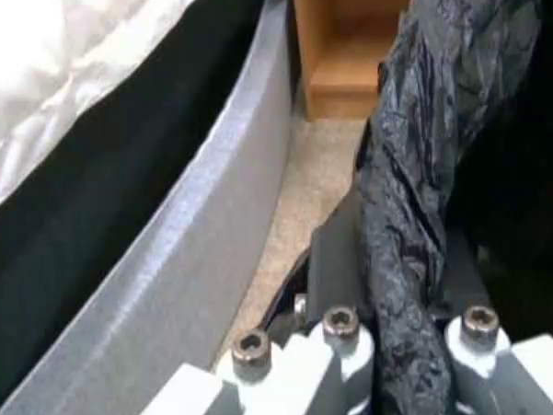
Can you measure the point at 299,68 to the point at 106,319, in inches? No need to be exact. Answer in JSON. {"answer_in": 27}
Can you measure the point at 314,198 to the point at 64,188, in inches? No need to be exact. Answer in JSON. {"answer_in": 18}
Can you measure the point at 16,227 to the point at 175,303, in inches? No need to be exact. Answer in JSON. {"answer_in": 7}
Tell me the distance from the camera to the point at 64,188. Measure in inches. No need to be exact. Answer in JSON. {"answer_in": 18}
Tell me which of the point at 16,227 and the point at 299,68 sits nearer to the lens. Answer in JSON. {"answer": "point at 16,227"}
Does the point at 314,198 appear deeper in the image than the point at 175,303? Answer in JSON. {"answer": true}
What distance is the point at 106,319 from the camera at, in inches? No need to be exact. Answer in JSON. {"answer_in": 19}
